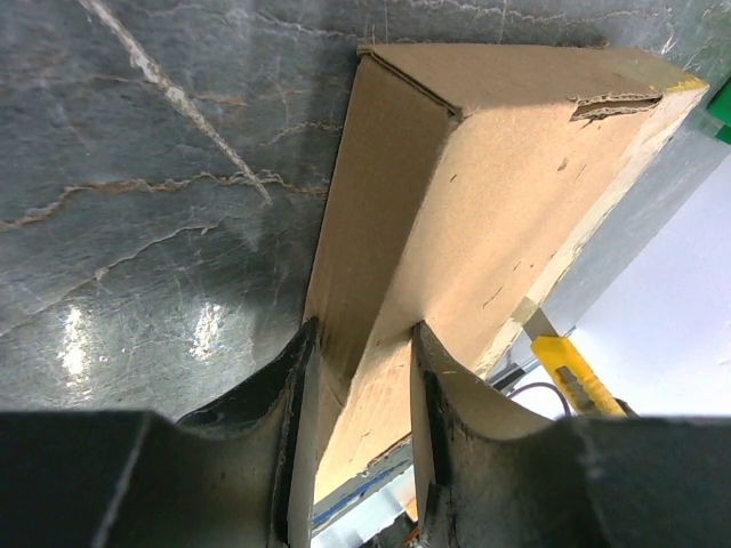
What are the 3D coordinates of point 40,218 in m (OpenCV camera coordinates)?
(-0.056, -0.010, 0.075)

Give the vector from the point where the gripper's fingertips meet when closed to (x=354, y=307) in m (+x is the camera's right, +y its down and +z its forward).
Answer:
(-0.002, -0.011, -0.030)

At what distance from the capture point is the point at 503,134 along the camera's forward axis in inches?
3.47

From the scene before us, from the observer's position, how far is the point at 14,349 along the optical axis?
8.9 cm

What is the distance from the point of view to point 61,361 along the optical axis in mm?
98

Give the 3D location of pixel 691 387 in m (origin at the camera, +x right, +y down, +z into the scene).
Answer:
(0.503, 0.178, 0.698)

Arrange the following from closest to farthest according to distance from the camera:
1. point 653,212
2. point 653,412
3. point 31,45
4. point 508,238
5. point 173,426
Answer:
point 173,426
point 31,45
point 508,238
point 653,212
point 653,412

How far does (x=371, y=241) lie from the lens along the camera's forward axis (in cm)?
10.5

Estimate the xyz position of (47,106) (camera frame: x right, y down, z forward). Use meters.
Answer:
(-0.048, -0.025, 0.065)

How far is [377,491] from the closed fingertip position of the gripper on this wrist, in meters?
0.439

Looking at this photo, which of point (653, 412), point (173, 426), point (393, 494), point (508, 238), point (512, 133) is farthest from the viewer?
point (653, 412)

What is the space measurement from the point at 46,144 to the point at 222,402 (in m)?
0.051

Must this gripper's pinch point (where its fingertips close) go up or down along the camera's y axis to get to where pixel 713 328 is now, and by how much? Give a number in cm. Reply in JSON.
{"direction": "down", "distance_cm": 6.0}

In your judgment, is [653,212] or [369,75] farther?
[653,212]

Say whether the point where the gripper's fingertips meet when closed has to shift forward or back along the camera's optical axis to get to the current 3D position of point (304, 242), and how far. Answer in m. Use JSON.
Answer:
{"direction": "back", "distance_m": 0.023}

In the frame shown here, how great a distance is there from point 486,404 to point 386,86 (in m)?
0.064

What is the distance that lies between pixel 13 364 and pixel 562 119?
0.128 metres

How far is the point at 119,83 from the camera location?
2.72 inches

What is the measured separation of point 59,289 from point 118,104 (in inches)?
1.54

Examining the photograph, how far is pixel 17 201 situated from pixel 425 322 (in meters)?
0.101

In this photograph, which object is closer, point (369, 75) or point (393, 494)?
point (369, 75)

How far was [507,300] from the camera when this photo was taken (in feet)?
0.605

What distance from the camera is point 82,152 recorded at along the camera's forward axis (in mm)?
72

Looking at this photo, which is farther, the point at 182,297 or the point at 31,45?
the point at 182,297

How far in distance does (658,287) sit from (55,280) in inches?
31.30

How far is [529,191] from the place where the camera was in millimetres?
116

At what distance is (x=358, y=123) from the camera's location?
0.099m
